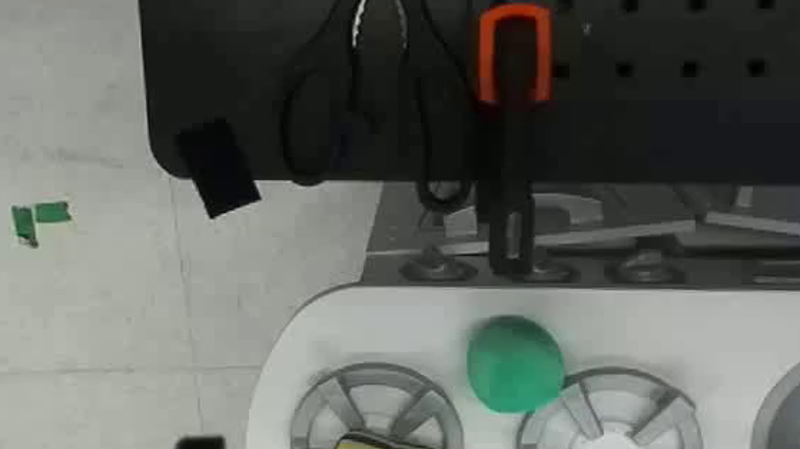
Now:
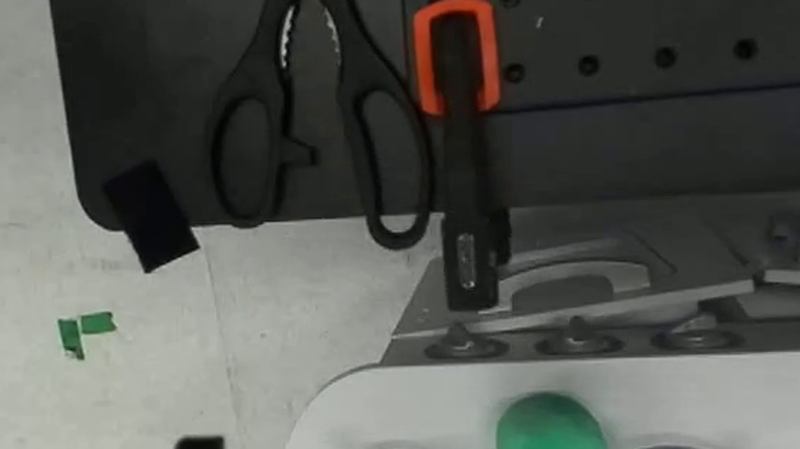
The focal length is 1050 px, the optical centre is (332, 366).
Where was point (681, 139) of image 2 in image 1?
[694, 137]
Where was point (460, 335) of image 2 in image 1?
[434, 257]
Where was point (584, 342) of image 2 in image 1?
[546, 271]
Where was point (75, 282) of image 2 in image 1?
[30, 170]
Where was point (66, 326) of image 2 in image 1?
[20, 214]
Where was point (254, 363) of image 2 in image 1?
[207, 259]
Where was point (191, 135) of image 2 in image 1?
[262, 98]
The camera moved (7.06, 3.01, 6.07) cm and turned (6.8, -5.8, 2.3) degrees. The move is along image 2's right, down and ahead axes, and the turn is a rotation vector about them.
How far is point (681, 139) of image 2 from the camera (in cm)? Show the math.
Match in image 1: (694, 137)
Lens distortion: small
Corrected for the turn = (694, 137) rotated by (-6.8, 5.8, -2.3) degrees = (802, 242)
Disparity in x = 802 − 681 = 121 px
Pixels from centre = 802 − 332 = 470 px
Depth = (focal length × move right − pixels from centre × move ahead) ÷ disparity = (1050 × 7.06 − 470 × 6.07) ÷ 121 = (7413 − 2852.9) ÷ 121 = 4560.1 ÷ 121 = 37.7 cm
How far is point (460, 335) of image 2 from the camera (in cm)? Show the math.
Match in image 1: (434, 257)
Lens distortion: small
Corrected for the turn = (434, 257) rotated by (-6.8, 5.8, -2.3) degrees = (540, 375)
Disparity in x = 540 − 460 = 80 px
Pixels from centre = 540 − 332 = 208 px
Depth = (focal length × move right − pixels from centre × move ahead) ÷ disparity = (1050 × 7.06 − 208 × 6.07) ÷ 80 = (7413 − 1262.56) ÷ 80 = 6150.44 ÷ 80 = 76.9 cm
